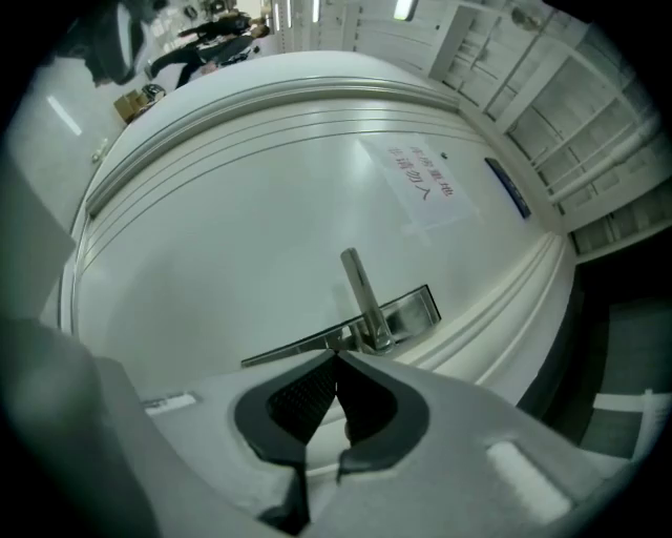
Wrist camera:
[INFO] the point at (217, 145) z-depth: 32cm
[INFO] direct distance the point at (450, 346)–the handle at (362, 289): 17cm
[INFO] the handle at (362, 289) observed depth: 18cm
